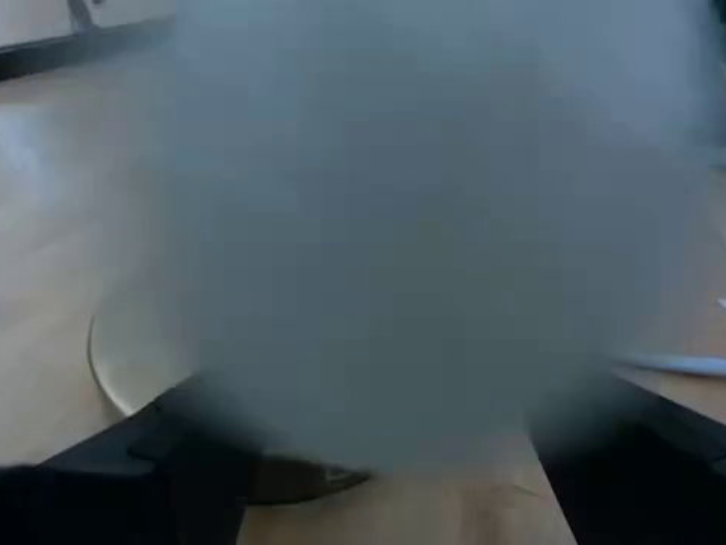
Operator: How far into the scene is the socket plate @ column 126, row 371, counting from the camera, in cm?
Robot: The socket plate @ column 126, row 371 appears at a camera distance of 13 cm.
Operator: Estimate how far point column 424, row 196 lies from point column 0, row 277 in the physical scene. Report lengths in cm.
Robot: The estimated distance from point column 424, row 196 to point column 0, row 277 is 17 cm.
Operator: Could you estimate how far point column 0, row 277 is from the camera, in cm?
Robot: The z-distance from the camera to point column 0, row 277 is 16 cm.
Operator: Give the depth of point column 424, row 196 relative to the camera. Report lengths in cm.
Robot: The distance from the camera to point column 424, row 196 is 6 cm.
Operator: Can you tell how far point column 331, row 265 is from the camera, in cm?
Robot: The z-distance from the camera to point column 331, row 265 is 6 cm.
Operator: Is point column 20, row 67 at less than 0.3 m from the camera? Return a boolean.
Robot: false
